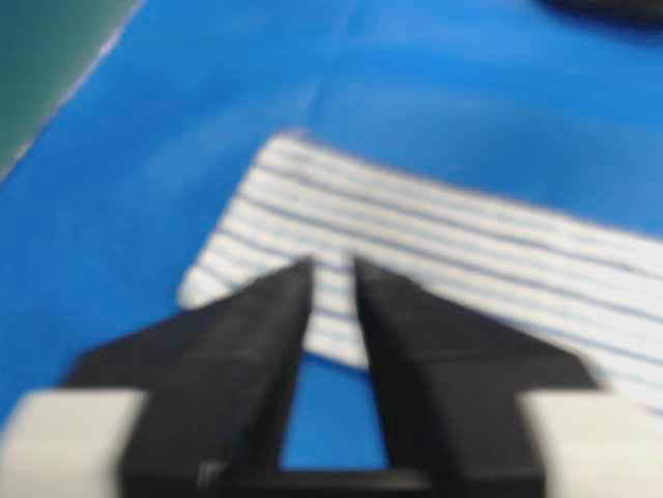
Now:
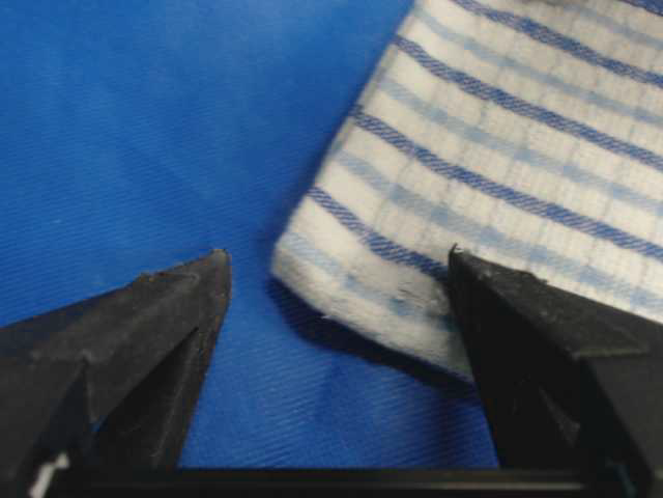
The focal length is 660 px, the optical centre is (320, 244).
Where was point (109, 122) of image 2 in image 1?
[93, 252]
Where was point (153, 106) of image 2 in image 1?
[115, 242]
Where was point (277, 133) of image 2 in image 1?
[177, 249]
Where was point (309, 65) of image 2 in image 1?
[192, 216]
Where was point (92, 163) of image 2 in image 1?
[86, 271]
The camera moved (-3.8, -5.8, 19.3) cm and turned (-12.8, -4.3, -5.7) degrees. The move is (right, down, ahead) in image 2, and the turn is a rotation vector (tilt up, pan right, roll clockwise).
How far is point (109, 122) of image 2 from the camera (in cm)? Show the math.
Match in image 1: (93, 252)
Lens distortion: small
With the camera's turn undone = (93, 252) rotated by (12.8, 4.3, 5.7) degrees = (150, 84)
Parallax in x = 150 − 109 = 41 px
Pixels from centre = 150 − 320 = -170 px
Depth = (focal length × move right − pixels from centre × move ahead) ÷ parallax = (660 × (-3.8) − (-170) × 19.3) ÷ 41 = (-2508 − (-3281)) ÷ 41 = 773 ÷ 41 = 18.9 cm
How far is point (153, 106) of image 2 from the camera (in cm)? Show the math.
Match in image 1: (115, 242)
Lens distortion: small
With the camera's turn undone = (115, 242) rotated by (12.8, 4.3, 5.7) degrees = (172, 75)
Parallax in y = 75 − 106 = -31 px
Pixels from centre = 75 − 244 = -169 px
Depth = (focal length × move down − pixels from centre × move ahead) ÷ parallax = (660 × (-5.8) − (-169) × 19.3) ÷ (-31) = (-3828 − (-3261.7)) ÷ (-31) = -566.3 ÷ (-31) = 18.3 cm
